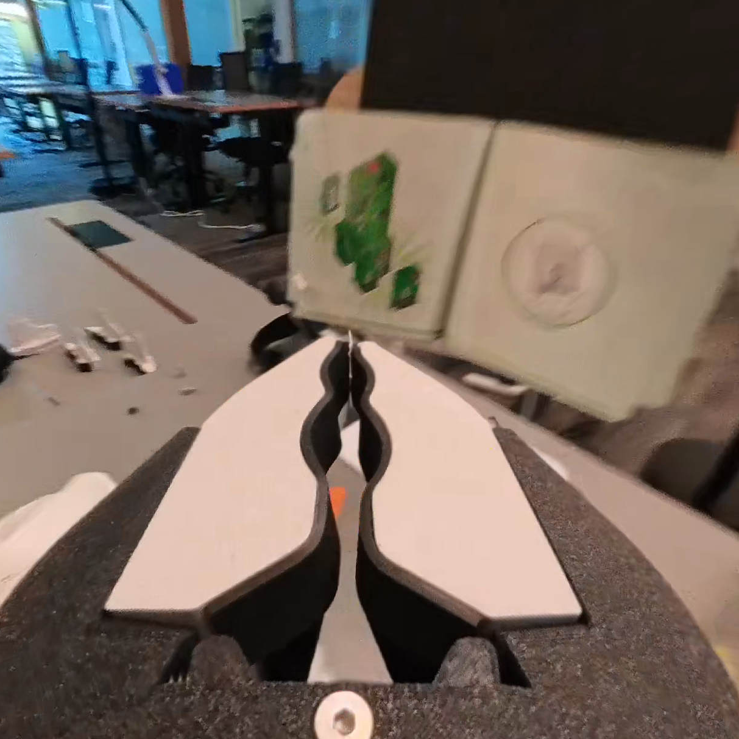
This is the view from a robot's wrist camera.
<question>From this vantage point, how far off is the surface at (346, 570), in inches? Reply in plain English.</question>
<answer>Approximately 17.1 inches.</answer>
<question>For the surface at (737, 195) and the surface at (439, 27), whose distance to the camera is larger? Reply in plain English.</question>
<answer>The surface at (439, 27) sits farther back.</answer>
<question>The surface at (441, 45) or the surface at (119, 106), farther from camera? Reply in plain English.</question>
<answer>the surface at (119, 106)</answer>
